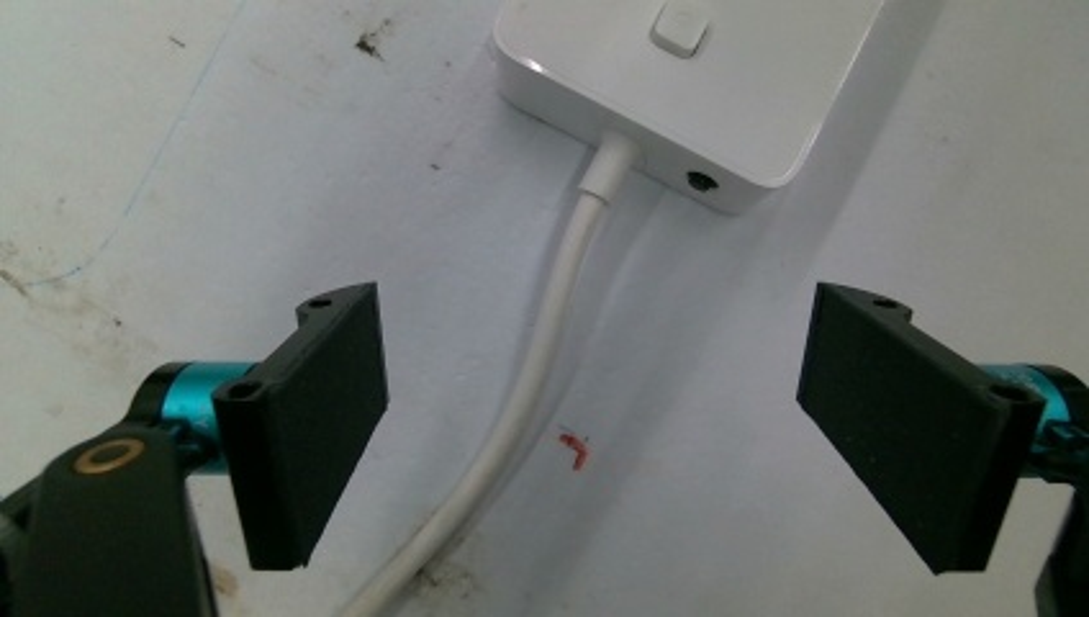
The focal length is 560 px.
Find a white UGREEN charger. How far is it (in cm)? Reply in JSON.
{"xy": [705, 75], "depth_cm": 14.0}
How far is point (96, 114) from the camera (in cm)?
16.8
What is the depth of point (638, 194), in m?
0.17
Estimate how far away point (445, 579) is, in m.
0.16
